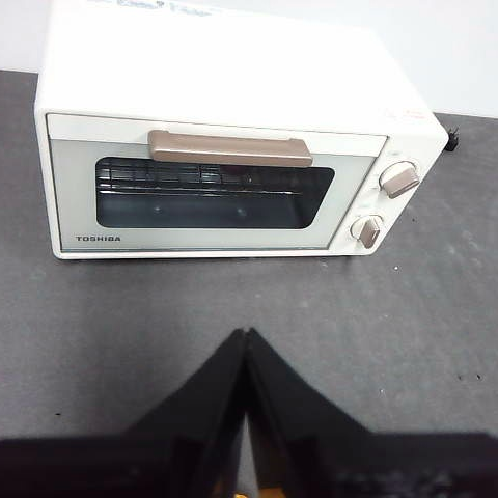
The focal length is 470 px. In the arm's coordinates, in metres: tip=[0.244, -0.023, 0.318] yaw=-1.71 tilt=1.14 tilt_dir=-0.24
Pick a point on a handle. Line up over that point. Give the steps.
Handle: at (175, 147)
Spot straight below the gripper: below the picture
Error right in the picture ≈ -0.033 m
Error up in the picture ≈ 0.244 m
Picture right, in the arm's axes = (cos(yaw), sin(yaw)) = (cos(-1.71), sin(-1.71)) = (-0.139, -0.990)
Picture up, in the arm's axes = (-sin(yaw), cos(yaw)) = (0.990, -0.139)
Move = error right × picture right + error up × picture up = -0.033 × (-0.139, -0.990) + 0.244 × (0.990, -0.139) = (0.246, -0.001) m
Goal = tip + move = (0.244, -0.023) + (0.246, -0.001) = (0.490, -0.024) m
Distance to move = √(0.246² + (-0.001)²) = 0.246 m
Already lined up (within 0.02 m)? 0.246 ≥ 0.02, so no
